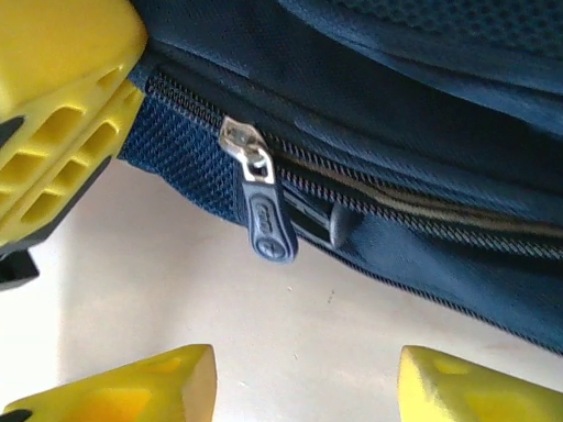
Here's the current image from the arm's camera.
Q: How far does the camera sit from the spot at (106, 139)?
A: The distance from the camera to the spot at (106, 139) is 0.124 m.
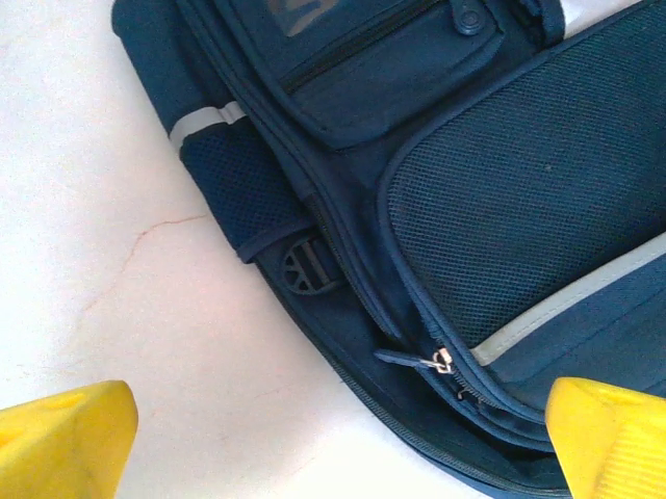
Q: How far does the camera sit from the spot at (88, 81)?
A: The distance from the camera to the spot at (88, 81) is 0.253 m.
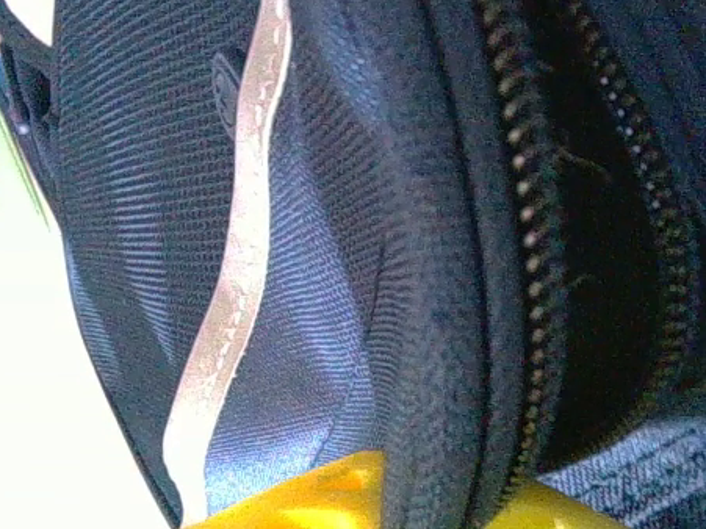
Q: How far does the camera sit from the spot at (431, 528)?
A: The distance from the camera to the spot at (431, 528) is 0.067 m.
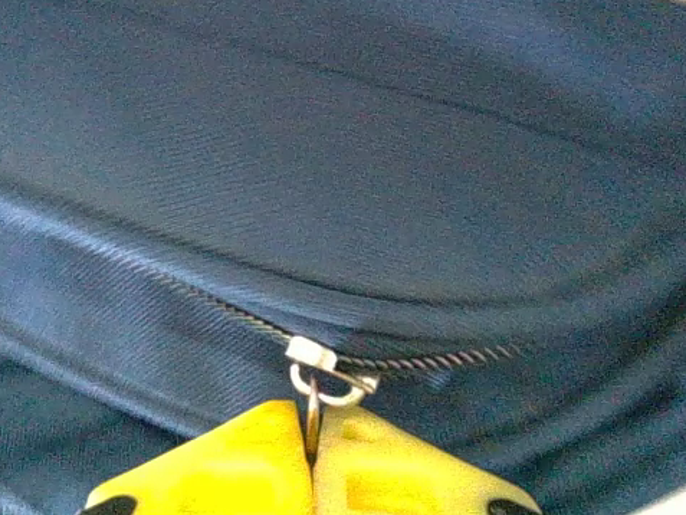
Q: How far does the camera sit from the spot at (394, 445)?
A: The distance from the camera to the spot at (394, 445) is 0.079 m.
